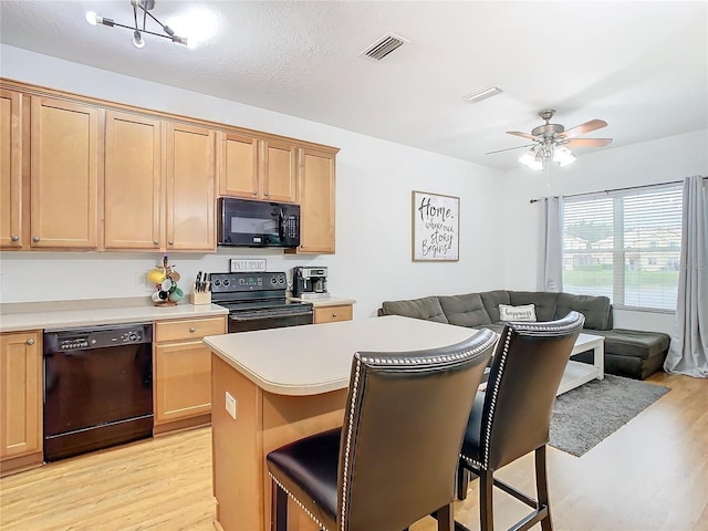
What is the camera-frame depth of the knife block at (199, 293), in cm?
316.4
